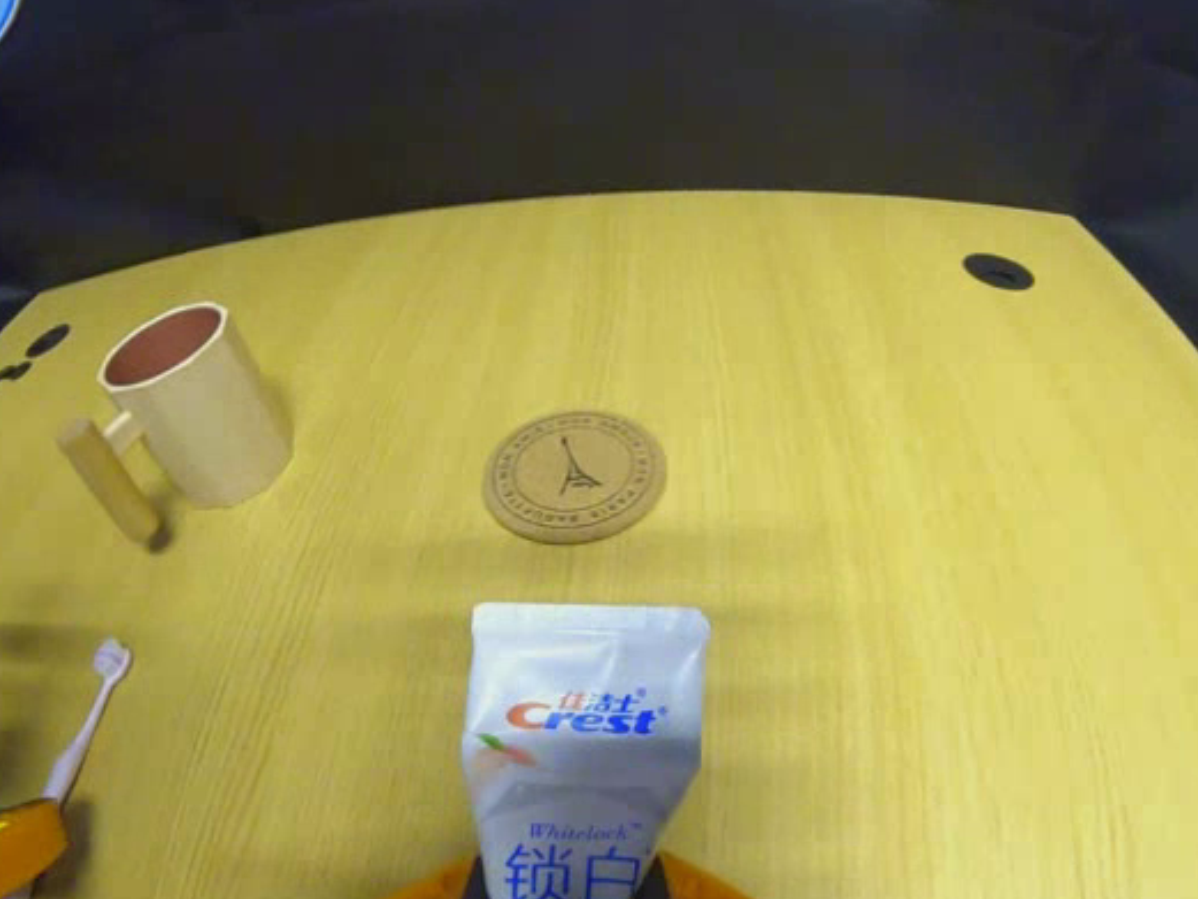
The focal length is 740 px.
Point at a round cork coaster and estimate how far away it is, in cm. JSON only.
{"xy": [580, 467], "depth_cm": 37.9}
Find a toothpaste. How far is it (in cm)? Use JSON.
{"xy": [569, 824], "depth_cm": 11.9}
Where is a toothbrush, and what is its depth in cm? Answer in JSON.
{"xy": [109, 651], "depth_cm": 33.3}
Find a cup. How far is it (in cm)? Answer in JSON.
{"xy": [180, 382], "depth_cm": 33.3}
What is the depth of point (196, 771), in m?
0.29
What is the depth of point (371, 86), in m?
0.46
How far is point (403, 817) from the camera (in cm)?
26.8
